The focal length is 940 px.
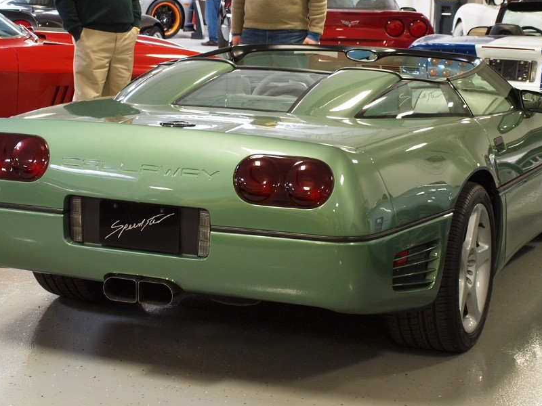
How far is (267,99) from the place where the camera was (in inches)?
125

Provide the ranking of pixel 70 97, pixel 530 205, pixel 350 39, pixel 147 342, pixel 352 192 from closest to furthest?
pixel 352 192
pixel 147 342
pixel 530 205
pixel 70 97
pixel 350 39

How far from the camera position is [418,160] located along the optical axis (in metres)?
2.73

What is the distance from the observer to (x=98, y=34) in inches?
214

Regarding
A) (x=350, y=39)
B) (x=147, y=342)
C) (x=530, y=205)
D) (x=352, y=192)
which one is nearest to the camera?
(x=352, y=192)

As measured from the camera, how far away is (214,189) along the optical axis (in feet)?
8.35

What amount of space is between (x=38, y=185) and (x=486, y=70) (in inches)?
76.2

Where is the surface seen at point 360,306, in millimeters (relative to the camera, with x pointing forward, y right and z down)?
(2561, 242, 281)

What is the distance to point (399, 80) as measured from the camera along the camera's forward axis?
10.4 ft

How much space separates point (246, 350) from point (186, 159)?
723 mm

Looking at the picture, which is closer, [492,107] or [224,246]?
[224,246]

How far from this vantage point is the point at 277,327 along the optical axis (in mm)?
3202

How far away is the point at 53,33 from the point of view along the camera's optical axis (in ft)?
22.3

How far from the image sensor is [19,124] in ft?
9.30

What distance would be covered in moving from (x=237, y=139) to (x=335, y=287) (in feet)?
1.60

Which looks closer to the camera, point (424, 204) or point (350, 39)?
point (424, 204)

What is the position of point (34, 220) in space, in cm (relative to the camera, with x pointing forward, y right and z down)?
(275, -69, 5)

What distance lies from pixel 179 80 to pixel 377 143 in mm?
1023

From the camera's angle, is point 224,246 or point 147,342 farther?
point 147,342

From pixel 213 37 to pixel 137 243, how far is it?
12.8 m

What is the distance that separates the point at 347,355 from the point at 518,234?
94 cm

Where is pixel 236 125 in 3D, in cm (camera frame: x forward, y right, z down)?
(275, -10, -23)

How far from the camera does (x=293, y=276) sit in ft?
8.26
